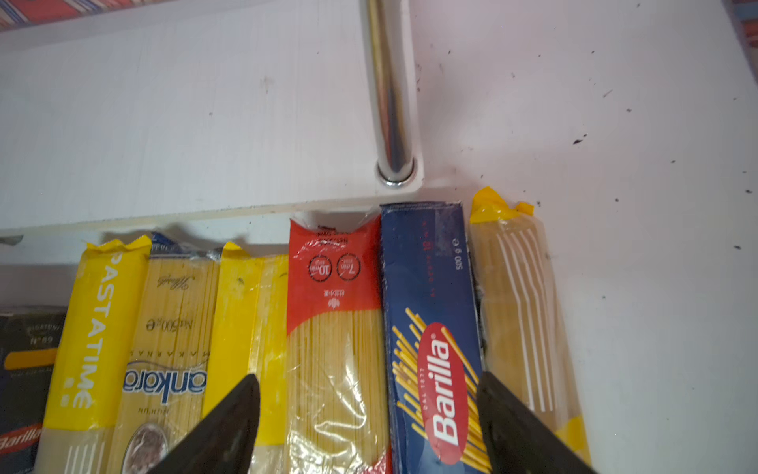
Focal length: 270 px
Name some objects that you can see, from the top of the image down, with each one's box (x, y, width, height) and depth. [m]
1. white shelf board: [0, 0, 423, 235], 0.239 m
2. metal pole: [364, 0, 51, 186], 0.178 m
3. yellow pasta package: [470, 188, 121, 276], 0.180 m
4. black Barilla pasta box: [381, 202, 110, 272], 0.195 m
5. red spaghetti package: [287, 218, 104, 256], 0.204 m
6. yellow pasta package: [107, 234, 111, 240], 0.229 m
7. yellow pasta package: [35, 236, 116, 238], 0.228 m
8. yellow pasta package: [203, 243, 85, 231], 0.228 m

